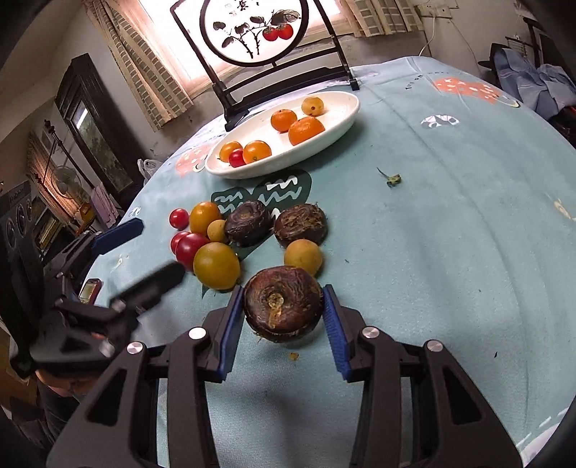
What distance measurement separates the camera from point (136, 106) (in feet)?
3.741

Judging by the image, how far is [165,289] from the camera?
11.7 cm

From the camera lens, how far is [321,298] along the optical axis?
0.108 metres

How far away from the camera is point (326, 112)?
33.2 centimetres

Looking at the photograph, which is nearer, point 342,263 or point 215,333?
point 215,333

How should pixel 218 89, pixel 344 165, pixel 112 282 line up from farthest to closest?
pixel 218 89, pixel 112 282, pixel 344 165

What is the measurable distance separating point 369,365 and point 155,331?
20.5cm

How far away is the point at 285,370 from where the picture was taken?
0.114 meters

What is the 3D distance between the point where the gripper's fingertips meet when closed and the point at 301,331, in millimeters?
32

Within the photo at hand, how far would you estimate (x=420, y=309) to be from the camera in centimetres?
10.3

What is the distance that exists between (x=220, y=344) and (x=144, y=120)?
1.777 m

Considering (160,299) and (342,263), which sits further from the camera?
(342,263)

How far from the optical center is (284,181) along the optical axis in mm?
249

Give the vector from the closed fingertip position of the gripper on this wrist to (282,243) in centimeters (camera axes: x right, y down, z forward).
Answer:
(-0.3, -3.0, 4.6)

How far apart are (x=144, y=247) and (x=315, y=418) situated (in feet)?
1.116

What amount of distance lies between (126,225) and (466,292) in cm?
26.8

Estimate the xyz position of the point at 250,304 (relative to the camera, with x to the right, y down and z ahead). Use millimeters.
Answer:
(-17, 34, 106)

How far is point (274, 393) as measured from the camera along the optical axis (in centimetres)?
10.5

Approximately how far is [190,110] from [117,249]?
1181 mm

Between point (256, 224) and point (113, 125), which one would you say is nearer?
point (256, 224)

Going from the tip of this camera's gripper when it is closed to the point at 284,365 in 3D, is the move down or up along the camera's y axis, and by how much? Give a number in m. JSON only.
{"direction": "down", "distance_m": 0.041}

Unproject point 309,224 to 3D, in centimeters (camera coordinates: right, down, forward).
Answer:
(1.8, -0.8, 16.6)

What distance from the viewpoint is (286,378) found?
0.110 meters

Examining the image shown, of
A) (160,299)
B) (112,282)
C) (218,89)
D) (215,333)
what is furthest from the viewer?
(218,89)

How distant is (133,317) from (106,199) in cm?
206.2

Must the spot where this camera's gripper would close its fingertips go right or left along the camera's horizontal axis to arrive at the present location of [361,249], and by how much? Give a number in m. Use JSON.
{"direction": "right", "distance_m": 0.052}

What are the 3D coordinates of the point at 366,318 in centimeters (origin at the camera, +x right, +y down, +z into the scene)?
(4.7, 4.8, 11.5)
